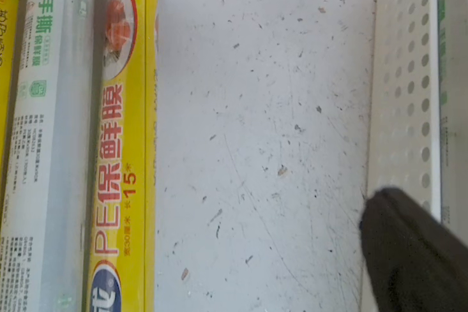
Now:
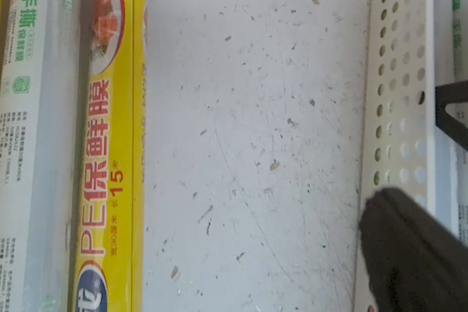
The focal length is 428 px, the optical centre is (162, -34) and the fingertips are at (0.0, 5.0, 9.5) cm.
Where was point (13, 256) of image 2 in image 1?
[31, 255]
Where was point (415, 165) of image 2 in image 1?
[419, 170]
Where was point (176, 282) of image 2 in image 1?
[186, 284]
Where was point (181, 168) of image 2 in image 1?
[191, 172]
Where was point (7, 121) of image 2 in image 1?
[25, 123]
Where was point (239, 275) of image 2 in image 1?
[248, 278]
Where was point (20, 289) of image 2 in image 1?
[37, 286]
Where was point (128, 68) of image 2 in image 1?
[140, 74]
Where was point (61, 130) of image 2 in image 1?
[76, 133]
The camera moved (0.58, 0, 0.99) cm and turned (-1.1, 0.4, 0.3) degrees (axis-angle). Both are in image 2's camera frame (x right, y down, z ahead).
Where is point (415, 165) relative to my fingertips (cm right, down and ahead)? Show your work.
In image 1: (419, 170)
Lens distortion: small
Without the rotation = (419, 170) rotated by (1.1, -0.4, -0.3) degrees = (414, 158)
Disparity in y = 158 - 165 = -7 px, too small to triangulate
Estimated depth ~ 25.7 cm
Right of the camera ~ 15.2 cm
Down from the camera ~ 11.2 cm
Offset = (right, down, depth) - fingertips = (15.2, 11.2, 25.7) - (0.0, 5.0, 9.5) = (15.2, 6.2, 16.2) cm
Between the fingers? no
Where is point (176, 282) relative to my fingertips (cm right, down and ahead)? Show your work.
In image 1: (186, 284)
Lens distortion: small
Without the rotation = (186, 284) rotated by (1.1, -0.4, -0.3) degrees = (184, 271)
Disparity in y = 271 - 282 = -11 px
Pixels from centre = 271 - (-34) = 305 px
Depth = (focal length * move down - pixels from centre * move ahead) / disparity = (428 * 0 - 305 * 0.99) / (-11) = (0 - 301.95) / (-11) = -301.95 / (-11) = 27.4 cm
Right of the camera ~ 0.9 cm
Down from the camera ~ 19.0 cm
Offset = (right, down, depth) - fingertips = (0.9, 19.0, 27.4) - (0.0, 5.0, 9.5) = (0.9, 14.0, 17.9) cm
Between the fingers? no
